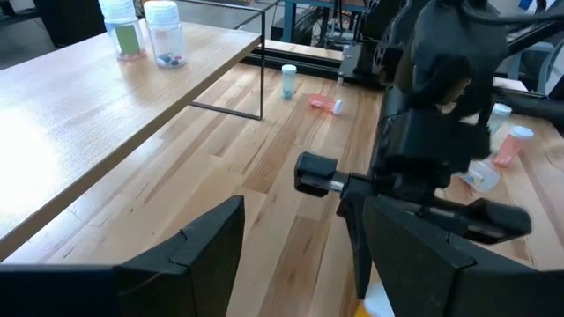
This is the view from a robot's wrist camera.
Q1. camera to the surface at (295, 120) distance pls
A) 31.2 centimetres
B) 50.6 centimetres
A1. B

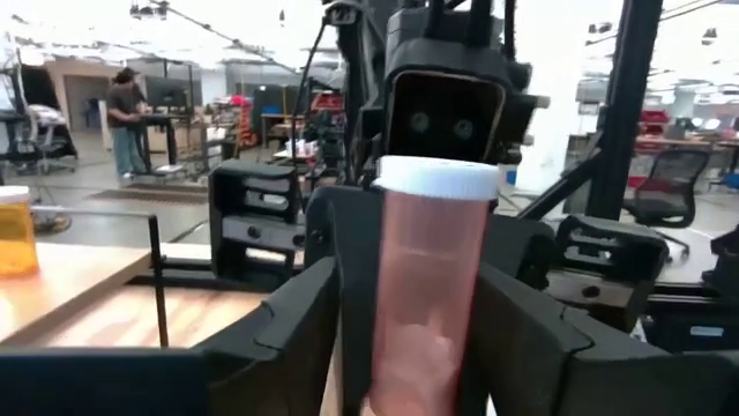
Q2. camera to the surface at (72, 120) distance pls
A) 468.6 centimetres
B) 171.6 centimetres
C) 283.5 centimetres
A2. A

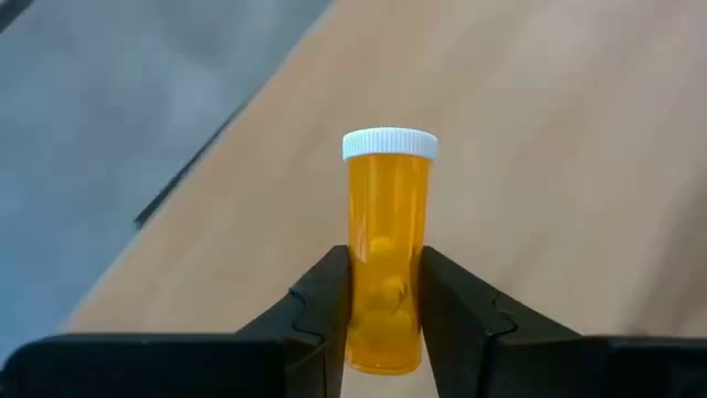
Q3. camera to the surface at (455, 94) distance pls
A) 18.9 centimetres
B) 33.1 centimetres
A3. B

